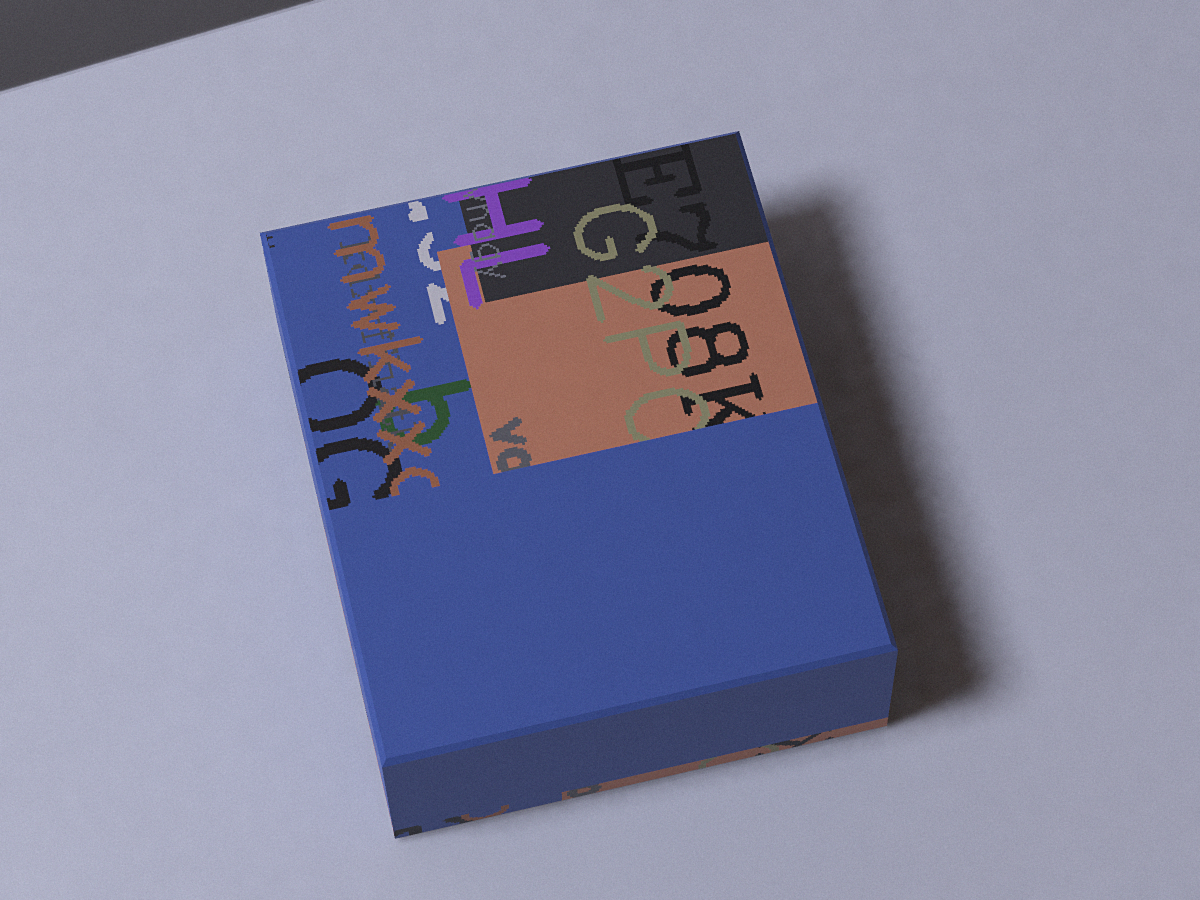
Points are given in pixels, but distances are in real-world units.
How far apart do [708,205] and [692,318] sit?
0.062 ft

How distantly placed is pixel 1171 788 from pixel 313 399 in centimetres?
13.2

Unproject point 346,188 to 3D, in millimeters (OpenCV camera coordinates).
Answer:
(-39, -40, 544)

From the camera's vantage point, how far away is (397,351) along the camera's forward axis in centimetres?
49.9

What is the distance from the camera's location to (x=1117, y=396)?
1.724 feet

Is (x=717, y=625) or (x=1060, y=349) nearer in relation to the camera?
(x=717, y=625)

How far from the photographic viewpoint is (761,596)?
0.481 meters

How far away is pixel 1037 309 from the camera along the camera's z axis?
1.747 feet

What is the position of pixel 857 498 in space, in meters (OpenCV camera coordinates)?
(0.038, 0.007, 0.518)

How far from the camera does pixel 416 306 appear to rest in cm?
50.2

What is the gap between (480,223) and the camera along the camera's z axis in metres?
0.508

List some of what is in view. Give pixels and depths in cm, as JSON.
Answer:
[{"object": "box", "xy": [576, 484], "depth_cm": 48.9}]

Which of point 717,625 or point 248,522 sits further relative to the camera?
point 248,522

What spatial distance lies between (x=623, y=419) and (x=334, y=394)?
41 millimetres

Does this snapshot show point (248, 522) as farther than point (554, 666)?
Yes

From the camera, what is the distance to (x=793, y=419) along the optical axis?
49.3cm

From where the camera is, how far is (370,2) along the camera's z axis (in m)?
0.560

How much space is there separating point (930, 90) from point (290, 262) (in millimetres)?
110
